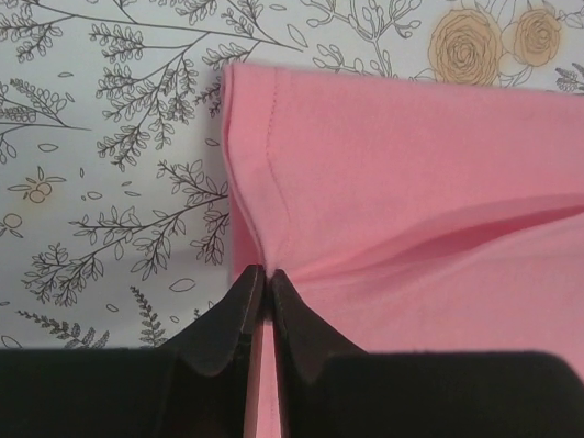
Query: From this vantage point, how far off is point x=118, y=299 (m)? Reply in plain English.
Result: The camera is 0.172 m from point x=118, y=299.
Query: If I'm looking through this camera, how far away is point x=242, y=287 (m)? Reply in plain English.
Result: Around 0.122 m.
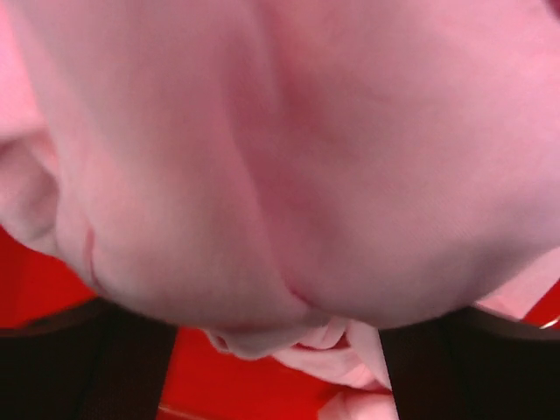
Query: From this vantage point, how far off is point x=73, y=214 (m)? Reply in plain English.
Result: The camera is 0.079 m from point x=73, y=214.
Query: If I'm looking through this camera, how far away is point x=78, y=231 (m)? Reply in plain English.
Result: Around 0.079 m.
